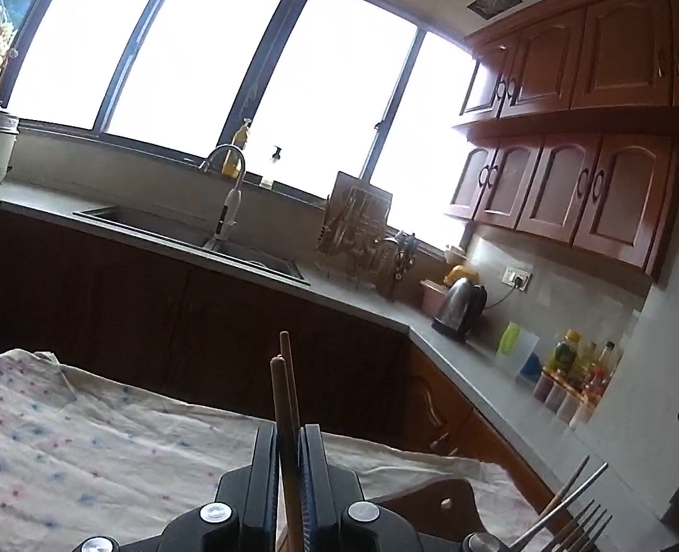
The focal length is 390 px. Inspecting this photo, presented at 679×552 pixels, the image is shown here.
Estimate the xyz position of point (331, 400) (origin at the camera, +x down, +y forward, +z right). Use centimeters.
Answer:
(36.7, 111.0, -2.1)

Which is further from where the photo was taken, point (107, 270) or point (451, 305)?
point (451, 305)

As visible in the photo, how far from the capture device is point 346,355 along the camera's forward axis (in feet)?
3.56

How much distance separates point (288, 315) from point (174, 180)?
836mm

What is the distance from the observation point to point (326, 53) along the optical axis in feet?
5.12

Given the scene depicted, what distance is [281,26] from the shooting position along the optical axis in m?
1.47

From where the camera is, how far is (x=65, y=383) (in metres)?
0.33

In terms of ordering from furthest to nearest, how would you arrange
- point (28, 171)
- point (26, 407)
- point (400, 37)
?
point (400, 37) > point (28, 171) > point (26, 407)

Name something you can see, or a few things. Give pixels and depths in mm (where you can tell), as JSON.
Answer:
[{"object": "fork", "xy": [574, 527]}, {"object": "wooden chopstick", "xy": [284, 412]}, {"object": "kettle", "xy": [461, 301], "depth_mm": 1458}, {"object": "sink", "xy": [188, 232]}]

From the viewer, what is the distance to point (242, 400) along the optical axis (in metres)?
1.05

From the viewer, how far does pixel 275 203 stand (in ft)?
5.09

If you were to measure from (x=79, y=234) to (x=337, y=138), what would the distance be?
1143mm

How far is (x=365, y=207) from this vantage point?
62.09 inches

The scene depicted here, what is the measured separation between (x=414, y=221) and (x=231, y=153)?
912mm

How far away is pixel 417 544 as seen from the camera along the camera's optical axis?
62mm

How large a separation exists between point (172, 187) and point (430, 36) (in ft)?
4.80

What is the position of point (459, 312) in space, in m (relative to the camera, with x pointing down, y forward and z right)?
(0.127, 1.453, 0.464)

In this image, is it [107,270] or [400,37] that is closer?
[107,270]
